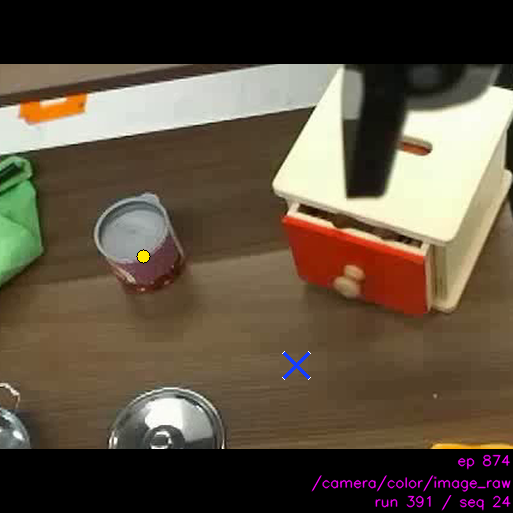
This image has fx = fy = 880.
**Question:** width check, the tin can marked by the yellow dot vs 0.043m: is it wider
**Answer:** yep

